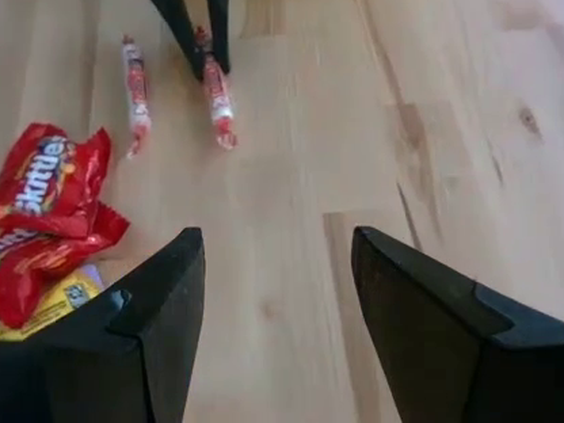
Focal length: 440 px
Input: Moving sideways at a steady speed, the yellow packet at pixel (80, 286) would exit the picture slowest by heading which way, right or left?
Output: Right
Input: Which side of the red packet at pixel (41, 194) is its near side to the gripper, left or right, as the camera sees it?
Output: Right
